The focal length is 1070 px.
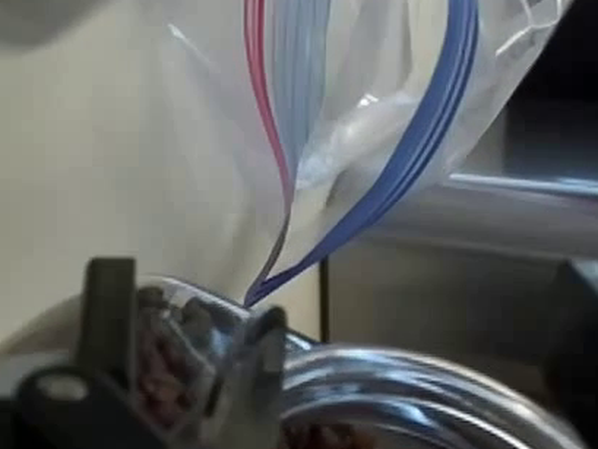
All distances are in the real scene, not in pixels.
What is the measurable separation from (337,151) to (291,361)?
6.42 inches

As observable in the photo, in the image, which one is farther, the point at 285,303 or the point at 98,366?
the point at 285,303

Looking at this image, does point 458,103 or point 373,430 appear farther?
point 458,103

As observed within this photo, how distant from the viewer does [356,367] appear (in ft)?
0.69

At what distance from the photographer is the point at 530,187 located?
1.640ft

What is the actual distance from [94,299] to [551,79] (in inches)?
26.38

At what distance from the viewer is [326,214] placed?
0.37 m

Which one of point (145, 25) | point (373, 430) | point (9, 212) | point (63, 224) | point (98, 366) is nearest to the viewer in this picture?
point (98, 366)

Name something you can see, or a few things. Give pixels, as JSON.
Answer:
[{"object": "glass jar", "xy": [459, 398]}]

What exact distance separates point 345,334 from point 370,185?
0.18 m

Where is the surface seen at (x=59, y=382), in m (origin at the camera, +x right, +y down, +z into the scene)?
(-0.027, 0.018, 0.119)

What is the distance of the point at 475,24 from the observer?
35.6 centimetres

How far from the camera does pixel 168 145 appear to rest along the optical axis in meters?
0.37

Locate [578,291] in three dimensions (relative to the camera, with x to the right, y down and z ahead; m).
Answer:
(0.040, 0.010, 0.163)

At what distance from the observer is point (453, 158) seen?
375mm

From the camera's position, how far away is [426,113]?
1.148 feet

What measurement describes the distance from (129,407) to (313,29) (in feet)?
0.74

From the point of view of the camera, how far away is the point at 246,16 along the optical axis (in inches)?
13.14
